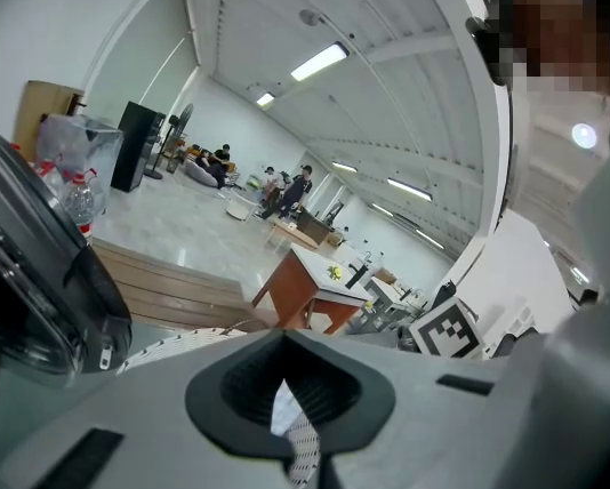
Q: I'd like to know the distance between the spot at <375, 319> and the spot at <359, 230>. (in feet) Format: JSON
A: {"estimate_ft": 13.4}
Q: Does the camera see the spot at <375, 319> at a greater distance than the spot at <359, 230>? Format: JSON
A: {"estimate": false}
Q: Distance from the spot at <187, 318> to the spot at <227, 146> in feet? Format: JSON
A: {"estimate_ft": 16.5}
Q: Give the depth of the spot at <227, 146> relative to the camera. (in feet) Format: JSON
A: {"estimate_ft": 14.1}
Q: need distance the spot at <193, 162> to the spot at <262, 166>
(in feet) Format: JSON
A: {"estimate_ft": 7.0}
Q: I'd like the distance from the camera to the spot at <193, 162>. (in feet) Format: JSON
A: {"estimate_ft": 11.1}
